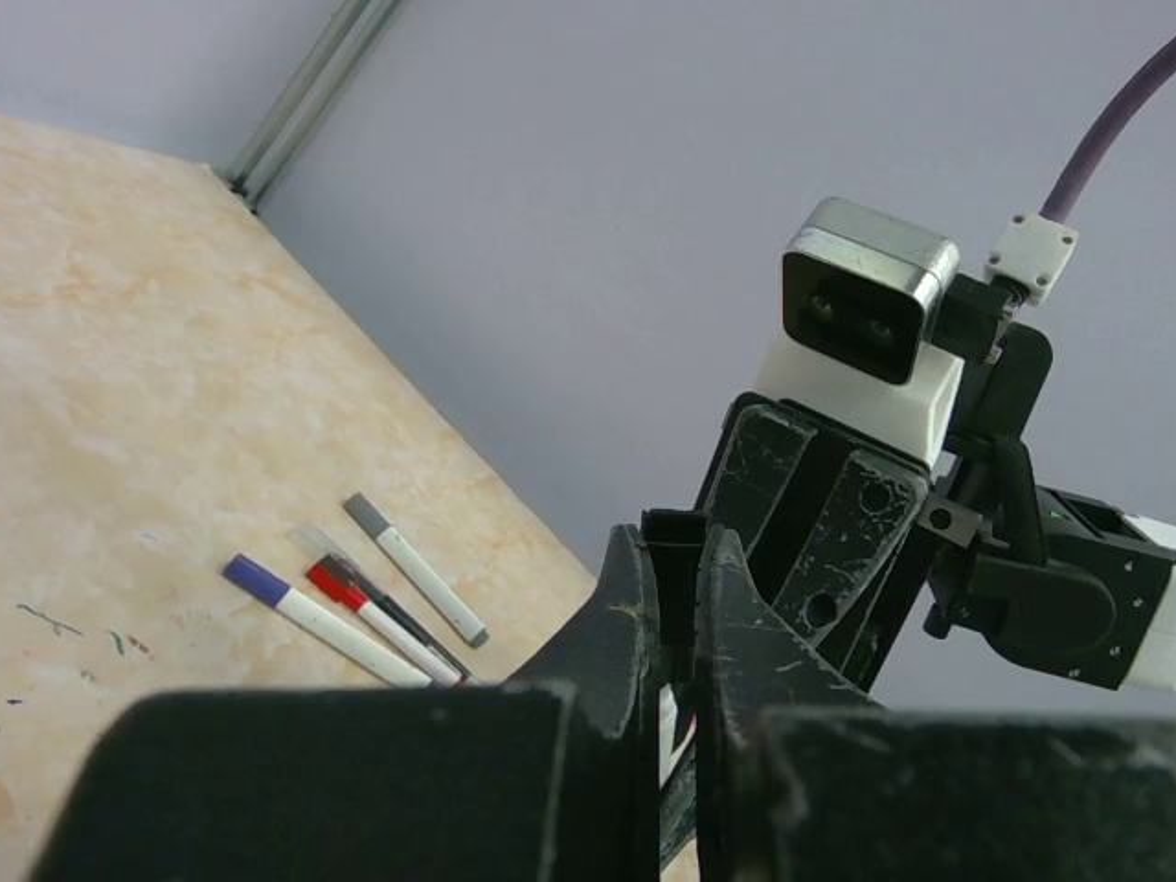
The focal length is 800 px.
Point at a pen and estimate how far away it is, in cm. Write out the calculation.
Position in the image: (384, 533)
Edge pixels: (349, 497), (484, 643)
Apparent size = √((484 − 349)² + (643 − 497)²) = 199 px
Real size ≈ 12.3 cm
Distance from the camera = focal length × real size ÷ apparent size = 800 × 12.3 ÷ 199 = 49.4 cm
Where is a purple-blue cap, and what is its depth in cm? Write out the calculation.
Position in the image: (254, 579)
Edge pixels: (229, 563), (282, 597)
Apparent size = √((282 − 229)² + (597 − 563)²) = 63 px
Real size ≈ 3.0 cm
Distance from the camera = focal length × real size ÷ apparent size = 800 × 3.0 ÷ 63 = 38.1 cm
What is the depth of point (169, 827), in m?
0.030
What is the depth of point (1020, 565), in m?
0.281
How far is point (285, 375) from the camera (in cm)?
55.1
